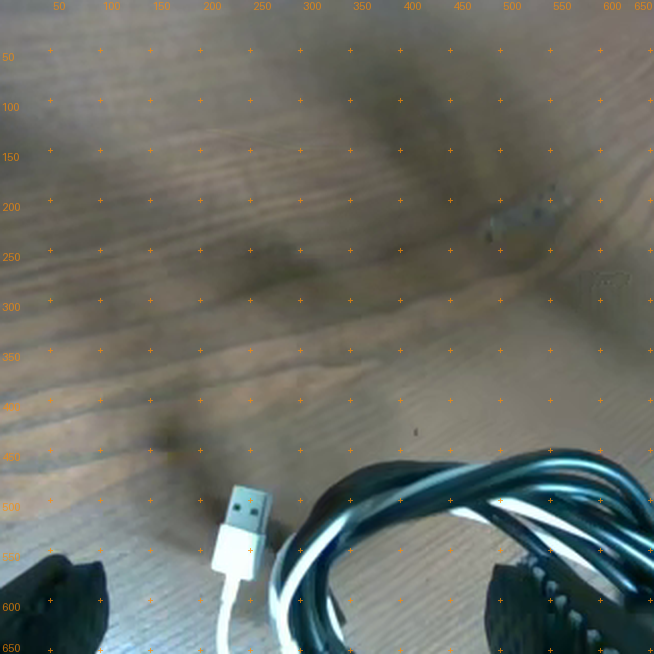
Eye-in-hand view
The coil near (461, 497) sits 61 mm from the gripper's fingertips.
